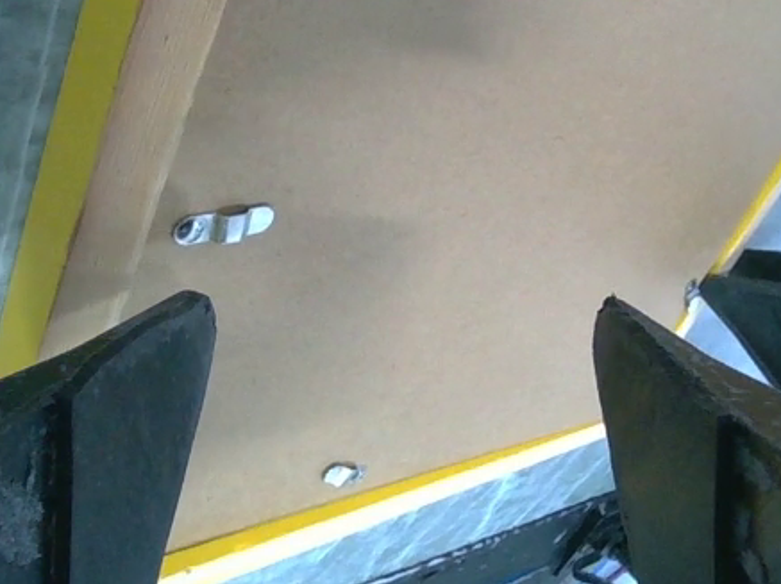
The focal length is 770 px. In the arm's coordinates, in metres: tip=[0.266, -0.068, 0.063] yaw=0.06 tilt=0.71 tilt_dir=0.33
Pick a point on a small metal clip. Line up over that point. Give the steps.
Small metal clip: at (218, 225)
Spot straight below the gripper: (259, 176)
Offset right in the picture ≈ -0.013 m
Offset up in the picture ≈ -0.008 m
Picture right, in the arm's axes = (cos(yaw), sin(yaw)) = (cos(0.06), sin(0.06)) = (0.998, 0.060)
Picture up, in the arm's axes = (-sin(yaw), cos(yaw)) = (-0.060, 0.998)
Move = offset right · picture right + offset up · picture up = -0.013 · (0.998, 0.060) + (-0.008) · (-0.060, 0.998) = (-0.012, -0.009) m
New position = tip + move = (0.266, -0.068) + (-0.012, -0.009) = (0.254, -0.077) m
Distance to move = √((-0.012)² + (-0.009)²) = 0.015 m
Already lined up (within 0.02 m)? 0.015 < 0.02, so yes
